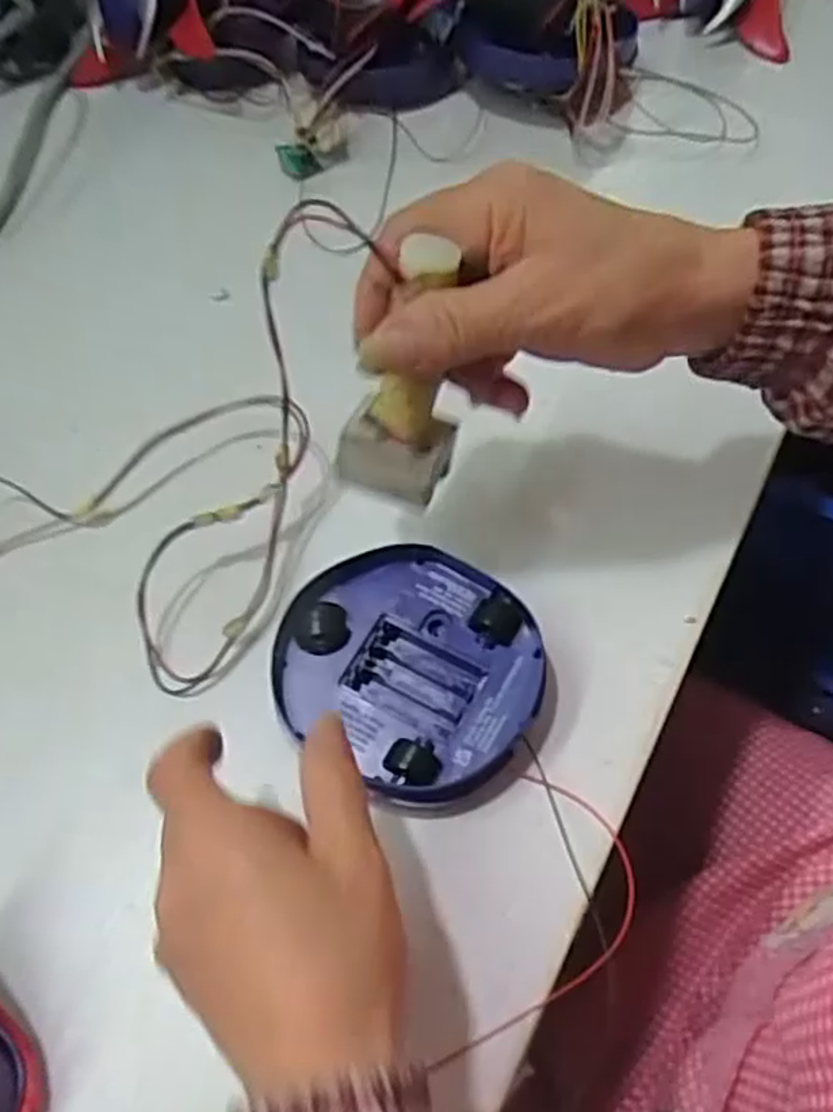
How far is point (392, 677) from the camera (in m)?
0.360
